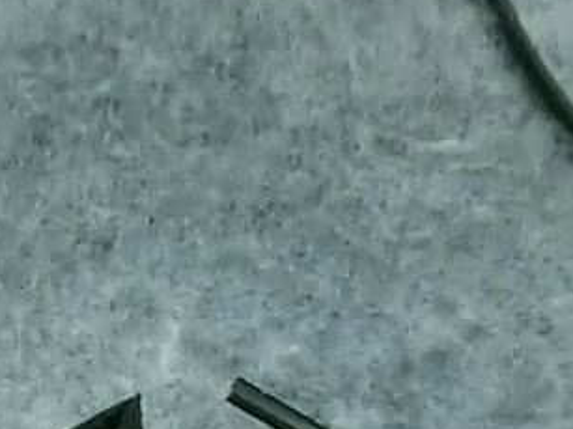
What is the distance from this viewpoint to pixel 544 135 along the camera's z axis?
0.169 meters

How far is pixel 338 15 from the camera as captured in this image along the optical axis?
16.8 centimetres

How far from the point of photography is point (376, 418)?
16.6 centimetres

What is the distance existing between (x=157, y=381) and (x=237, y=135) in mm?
51

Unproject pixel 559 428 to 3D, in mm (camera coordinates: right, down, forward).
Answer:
(53, 42, 168)

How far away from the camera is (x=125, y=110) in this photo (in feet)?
0.541

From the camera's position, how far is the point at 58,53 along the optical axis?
164 mm

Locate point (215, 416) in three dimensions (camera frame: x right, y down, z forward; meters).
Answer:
(-0.014, 0.040, 0.164)

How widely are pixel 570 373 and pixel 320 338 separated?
4.8 cm

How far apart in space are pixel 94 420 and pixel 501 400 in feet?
0.281

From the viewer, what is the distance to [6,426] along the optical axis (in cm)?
16.1

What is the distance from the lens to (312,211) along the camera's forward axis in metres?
0.166

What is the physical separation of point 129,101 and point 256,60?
26 millimetres

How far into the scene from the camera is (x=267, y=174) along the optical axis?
16.6 centimetres

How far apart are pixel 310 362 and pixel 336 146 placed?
0.139 feet

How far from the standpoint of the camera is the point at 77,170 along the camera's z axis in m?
0.164

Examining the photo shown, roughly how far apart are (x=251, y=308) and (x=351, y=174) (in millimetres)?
32

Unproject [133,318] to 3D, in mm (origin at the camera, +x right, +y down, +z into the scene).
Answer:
(-30, 20, 163)
